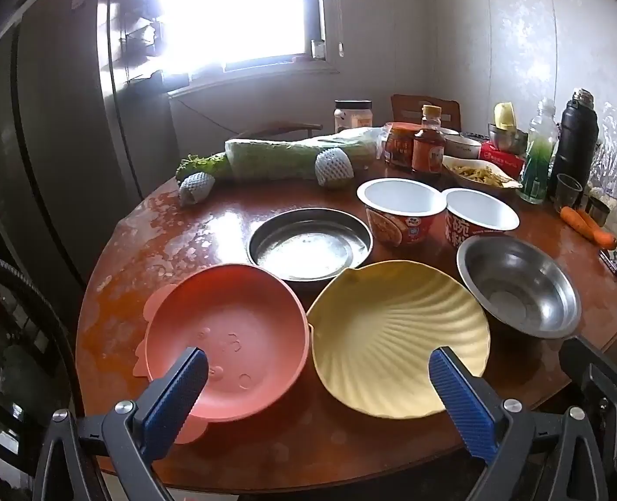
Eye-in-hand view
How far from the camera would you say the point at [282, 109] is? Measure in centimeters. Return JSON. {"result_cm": 130.6}
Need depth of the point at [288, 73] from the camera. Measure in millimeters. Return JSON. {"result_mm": 1198}
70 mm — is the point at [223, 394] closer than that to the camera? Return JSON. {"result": false}
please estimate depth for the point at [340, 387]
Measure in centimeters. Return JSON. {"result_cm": 15.9}
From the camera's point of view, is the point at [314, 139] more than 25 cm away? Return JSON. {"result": true}
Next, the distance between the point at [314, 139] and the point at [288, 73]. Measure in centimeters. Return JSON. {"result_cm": 101.7}
